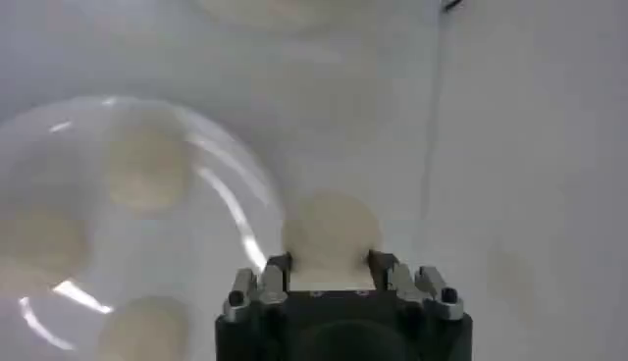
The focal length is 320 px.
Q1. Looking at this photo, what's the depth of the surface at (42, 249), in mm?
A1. 291 mm.

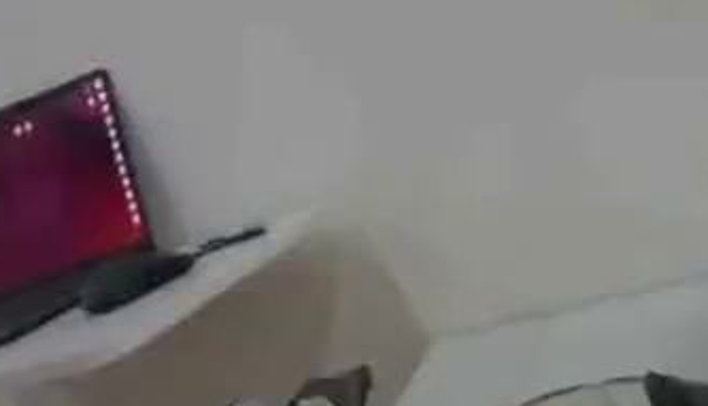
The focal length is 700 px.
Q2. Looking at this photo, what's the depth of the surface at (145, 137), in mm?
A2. 959 mm.

